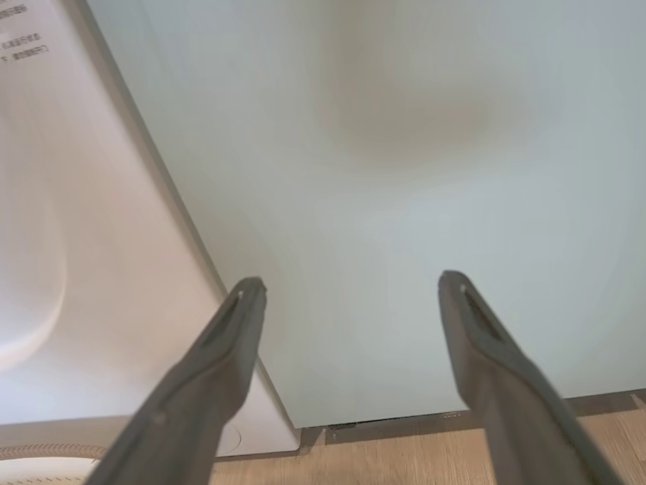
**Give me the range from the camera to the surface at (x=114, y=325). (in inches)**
14.7 inches

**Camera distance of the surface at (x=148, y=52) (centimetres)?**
23.2 centimetres

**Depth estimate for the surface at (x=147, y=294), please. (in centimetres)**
34.6 centimetres

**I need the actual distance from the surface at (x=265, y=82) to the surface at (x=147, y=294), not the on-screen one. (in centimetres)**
19.9 centimetres

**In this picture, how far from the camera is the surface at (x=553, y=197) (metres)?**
0.279 metres

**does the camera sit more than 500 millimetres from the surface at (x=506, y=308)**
No

